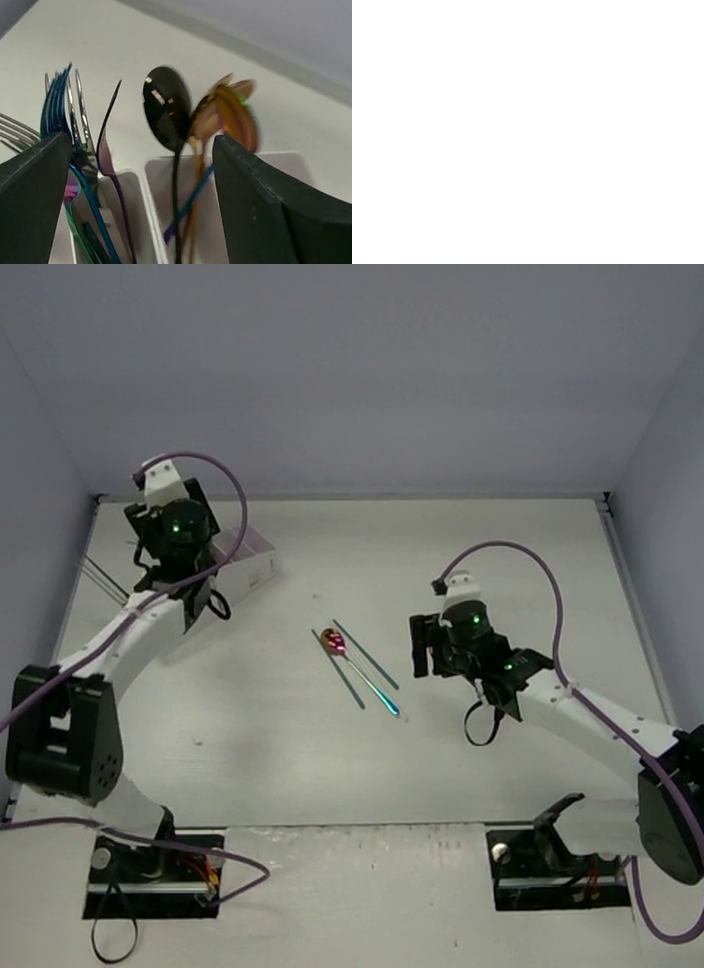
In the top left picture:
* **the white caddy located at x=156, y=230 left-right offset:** 7 millimeters right
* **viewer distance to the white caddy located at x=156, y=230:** 213 millimeters
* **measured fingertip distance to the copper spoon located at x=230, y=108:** 72 millimeters
